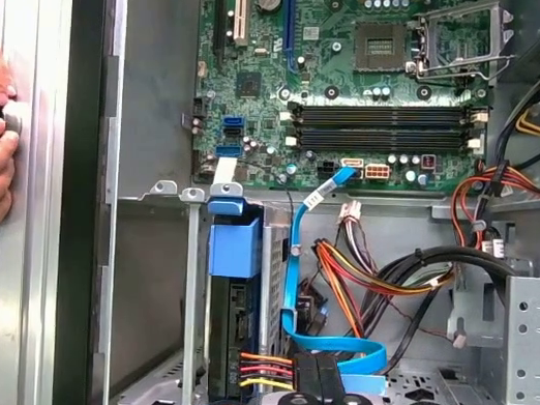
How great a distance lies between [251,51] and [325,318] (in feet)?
0.779

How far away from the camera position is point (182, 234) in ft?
1.193

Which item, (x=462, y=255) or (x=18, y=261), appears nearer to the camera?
(x=462, y=255)

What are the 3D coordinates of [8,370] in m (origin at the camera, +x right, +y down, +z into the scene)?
(-0.263, 0.169, 0.415)

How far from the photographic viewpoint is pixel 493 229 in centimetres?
28.4

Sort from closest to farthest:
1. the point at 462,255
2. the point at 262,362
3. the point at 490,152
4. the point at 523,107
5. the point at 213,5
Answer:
the point at 262,362, the point at 462,255, the point at 523,107, the point at 490,152, the point at 213,5

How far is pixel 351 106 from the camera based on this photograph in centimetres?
33.8

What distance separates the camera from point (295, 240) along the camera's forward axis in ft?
0.951

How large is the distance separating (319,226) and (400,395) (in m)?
0.146

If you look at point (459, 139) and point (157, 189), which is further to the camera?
point (459, 139)

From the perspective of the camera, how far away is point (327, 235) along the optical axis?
351 millimetres

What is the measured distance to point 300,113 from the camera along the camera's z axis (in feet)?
1.121

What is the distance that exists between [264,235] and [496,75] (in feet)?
0.731

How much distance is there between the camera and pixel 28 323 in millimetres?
413

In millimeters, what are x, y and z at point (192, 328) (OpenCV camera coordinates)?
(-41, 67, 216)

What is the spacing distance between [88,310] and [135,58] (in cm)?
16.6

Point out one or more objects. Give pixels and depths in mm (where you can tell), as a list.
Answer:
- disk (228, 323): 213 mm
- blue flat cable (337, 344)

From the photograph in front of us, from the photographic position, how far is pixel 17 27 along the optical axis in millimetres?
429
